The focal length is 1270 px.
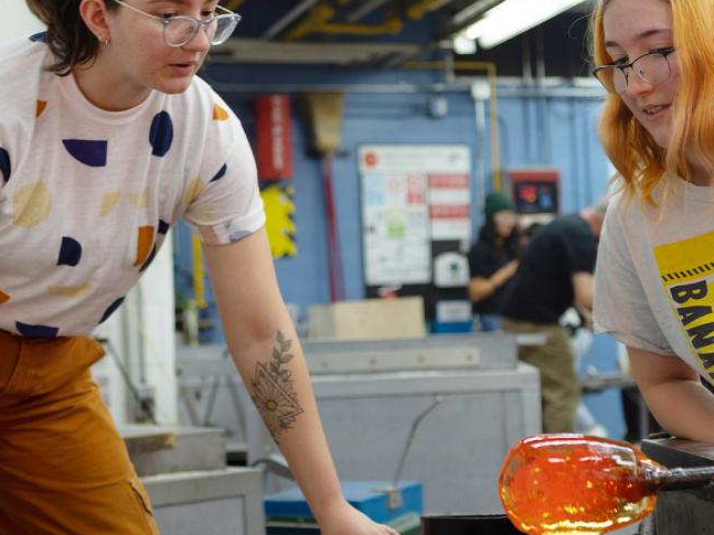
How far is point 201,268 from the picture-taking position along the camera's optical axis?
878 centimetres

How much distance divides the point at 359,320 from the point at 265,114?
4.10 meters

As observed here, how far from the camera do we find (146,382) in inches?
183

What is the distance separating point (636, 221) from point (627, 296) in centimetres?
13

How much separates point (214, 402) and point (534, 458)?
369cm

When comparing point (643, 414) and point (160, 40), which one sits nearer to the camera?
point (160, 40)

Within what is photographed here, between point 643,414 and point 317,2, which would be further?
point 317,2

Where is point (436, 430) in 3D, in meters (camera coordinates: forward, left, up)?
(4.45, -0.28, -0.57)

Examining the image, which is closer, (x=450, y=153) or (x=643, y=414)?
(x=643, y=414)

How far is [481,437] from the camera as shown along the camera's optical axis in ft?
14.7

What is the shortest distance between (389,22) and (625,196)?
7.85 m

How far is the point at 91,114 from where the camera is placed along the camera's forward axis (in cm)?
169

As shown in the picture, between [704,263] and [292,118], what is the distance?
813cm

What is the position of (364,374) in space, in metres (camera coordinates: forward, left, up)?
(4.61, -0.03, -0.39)

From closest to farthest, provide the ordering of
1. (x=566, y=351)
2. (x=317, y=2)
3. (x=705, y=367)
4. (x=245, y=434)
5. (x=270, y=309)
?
(x=705, y=367)
(x=270, y=309)
(x=245, y=434)
(x=566, y=351)
(x=317, y=2)

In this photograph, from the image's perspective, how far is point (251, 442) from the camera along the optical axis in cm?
462

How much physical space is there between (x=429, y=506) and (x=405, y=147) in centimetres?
549

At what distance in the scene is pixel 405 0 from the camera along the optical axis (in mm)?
9424

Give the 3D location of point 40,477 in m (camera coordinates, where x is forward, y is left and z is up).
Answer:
(1.85, 0.45, -0.30)

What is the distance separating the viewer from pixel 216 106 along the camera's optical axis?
1.83 meters

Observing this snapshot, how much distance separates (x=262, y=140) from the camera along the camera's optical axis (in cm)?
925

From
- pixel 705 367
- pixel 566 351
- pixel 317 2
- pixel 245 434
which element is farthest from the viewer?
pixel 317 2

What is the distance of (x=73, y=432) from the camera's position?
187cm
